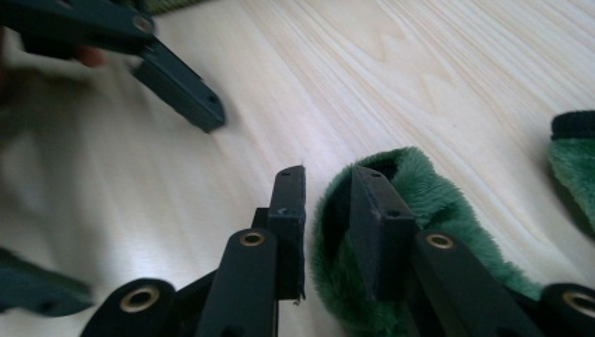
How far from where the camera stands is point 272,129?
5.84 inches

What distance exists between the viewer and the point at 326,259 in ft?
0.314

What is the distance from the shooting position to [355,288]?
0.293ft

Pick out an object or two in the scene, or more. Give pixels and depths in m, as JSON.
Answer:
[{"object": "rolled cuff", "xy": [421, 204], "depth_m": 0.088}]

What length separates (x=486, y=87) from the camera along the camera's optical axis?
15.9 centimetres

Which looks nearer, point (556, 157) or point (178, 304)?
point (178, 304)

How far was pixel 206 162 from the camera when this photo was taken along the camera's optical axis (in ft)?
0.462

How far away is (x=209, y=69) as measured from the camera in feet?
0.546

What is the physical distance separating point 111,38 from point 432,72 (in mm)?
152

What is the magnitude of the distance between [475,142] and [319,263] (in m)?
0.101

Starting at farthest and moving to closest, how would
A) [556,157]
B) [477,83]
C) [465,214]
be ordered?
[477,83] → [556,157] → [465,214]

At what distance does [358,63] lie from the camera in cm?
16.7

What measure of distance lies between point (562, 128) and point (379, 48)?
94 mm

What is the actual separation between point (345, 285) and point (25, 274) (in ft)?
0.304

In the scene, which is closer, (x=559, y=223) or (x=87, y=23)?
(x=87, y=23)

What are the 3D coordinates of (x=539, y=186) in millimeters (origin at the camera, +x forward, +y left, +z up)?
(134, -107, -8)

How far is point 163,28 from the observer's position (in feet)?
0.595

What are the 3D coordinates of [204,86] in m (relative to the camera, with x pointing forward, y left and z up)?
(0.128, 0.039, 0.034)
